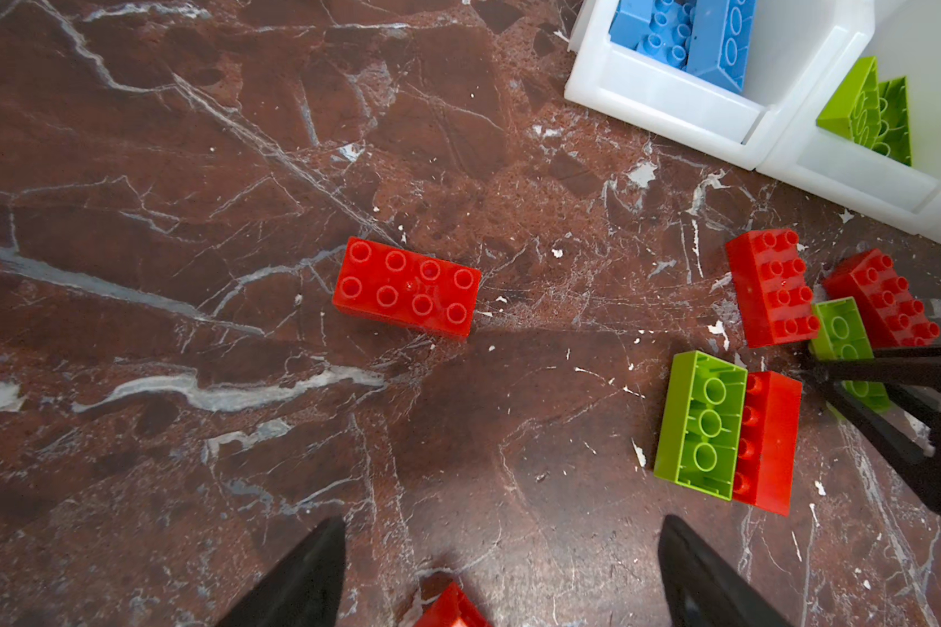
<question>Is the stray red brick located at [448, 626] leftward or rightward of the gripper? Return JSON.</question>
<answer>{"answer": "left"}</answer>
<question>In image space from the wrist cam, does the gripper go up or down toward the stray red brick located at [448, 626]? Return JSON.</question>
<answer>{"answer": "down"}</answer>
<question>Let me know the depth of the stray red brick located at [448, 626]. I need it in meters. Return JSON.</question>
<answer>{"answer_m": 0.147}</answer>
